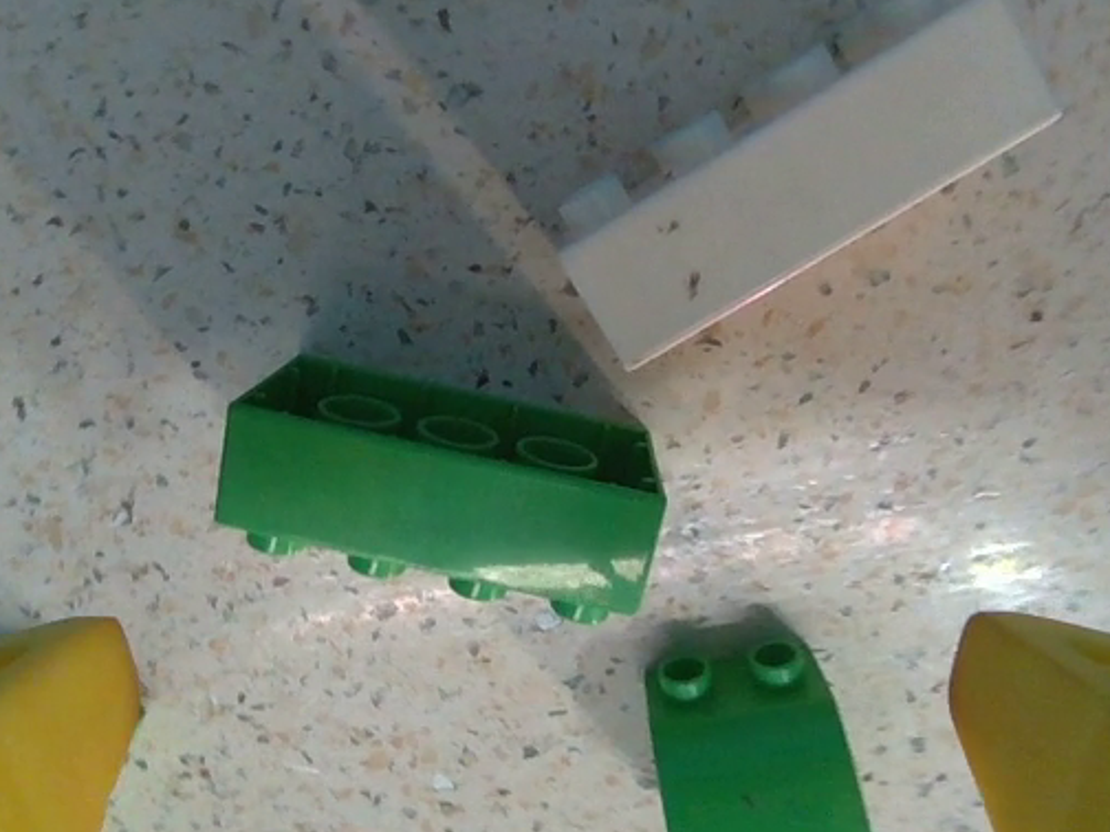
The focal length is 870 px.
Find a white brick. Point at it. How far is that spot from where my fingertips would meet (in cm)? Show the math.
Where the fingertips would meet: at (542, 663), depth ≈ 9.3 cm
White brick: at (813, 181), depth ≈ 11.0 cm
Forward = object depth - fingertip depth = 11.0 - 9.3 = 1.7 cm
Right of the fingertips ≈ 3.5 cm
Down from the fingertips ≈ -5.5 cm
Total distance = √(forward² + right² + down²) = √(1.7² + 3.5² + (-5.5)²) = 6.7 cm
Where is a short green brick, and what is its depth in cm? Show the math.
Pixel: (747, 758)
Edges: (654, 762), (843, 730)
Span in pixels = √((843 - 654)² + (762 - 730)²) = 192 px
Real span ≈ 3.1 cm
Distance from the camera = focal length × real span / span in pixels = 870 × 3.1 / 192 = 14.0 cm
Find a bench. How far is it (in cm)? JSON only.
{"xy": [86, 137], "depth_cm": 14.6}
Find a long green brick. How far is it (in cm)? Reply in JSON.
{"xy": [445, 489], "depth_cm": 12.2}
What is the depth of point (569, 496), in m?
0.120
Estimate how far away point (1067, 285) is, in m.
0.142
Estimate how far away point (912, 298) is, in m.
0.144
